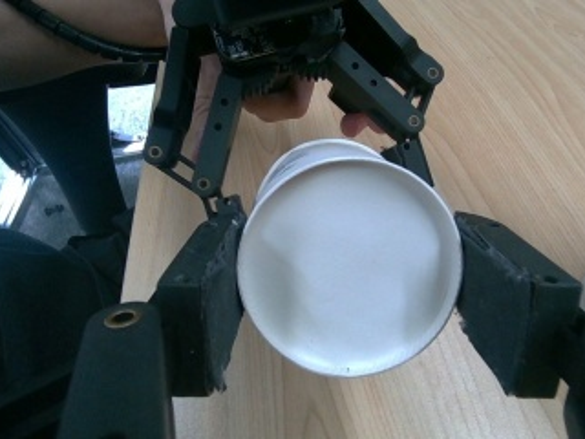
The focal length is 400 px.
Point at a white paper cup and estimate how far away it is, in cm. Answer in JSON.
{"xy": [348, 256], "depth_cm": 8.8}
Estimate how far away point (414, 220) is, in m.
0.087
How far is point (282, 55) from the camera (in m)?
0.156
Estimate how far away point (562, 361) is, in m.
0.069
